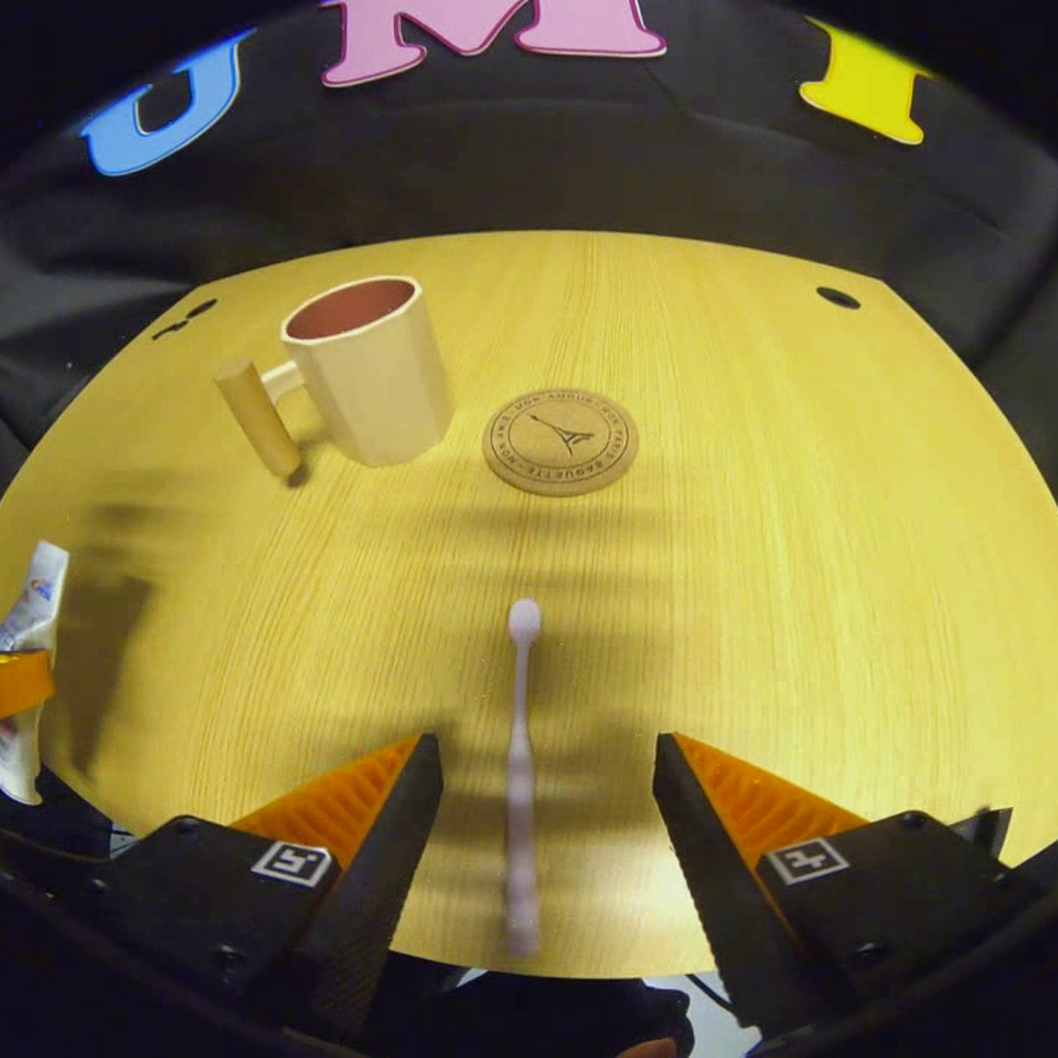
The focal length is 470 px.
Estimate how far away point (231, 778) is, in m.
0.171
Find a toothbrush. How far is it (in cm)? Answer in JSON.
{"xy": [523, 614], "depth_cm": 21.1}
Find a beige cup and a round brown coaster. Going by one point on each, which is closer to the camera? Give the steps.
Beige cup: at (360, 340), depth ≈ 19.2 cm
Round brown coaster: at (563, 435), depth ≈ 27.6 cm
Comparison: 19.2 < 27.6
Answer: beige cup
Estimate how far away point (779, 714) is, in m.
0.170
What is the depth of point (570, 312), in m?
0.373
